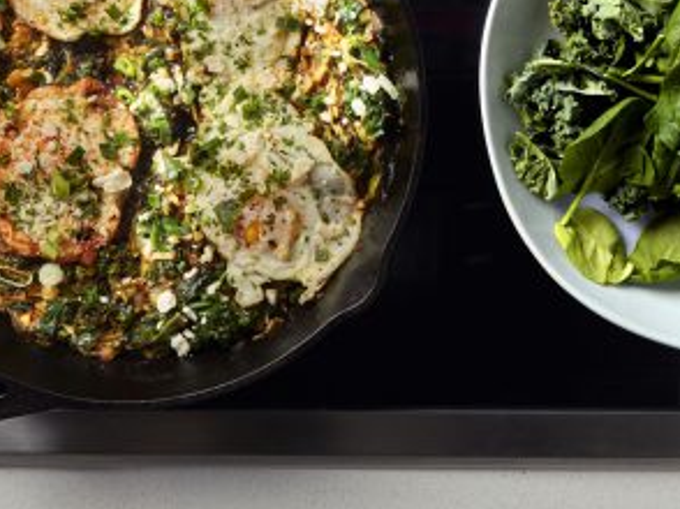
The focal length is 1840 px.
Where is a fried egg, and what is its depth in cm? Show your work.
Pixel: (271, 200)
Edges: (225, 102), (315, 294)
Size in pixels = √((315 - 225)² + (294 - 102)²) = 212 px
Actual size ≈ 10.6 cm
Depth = focal length · actual size / size in pixels = 1840 · 10.6 / 212 = 92.0 cm
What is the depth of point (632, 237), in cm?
89.4
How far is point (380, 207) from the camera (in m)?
0.93
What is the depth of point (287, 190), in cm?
92.6
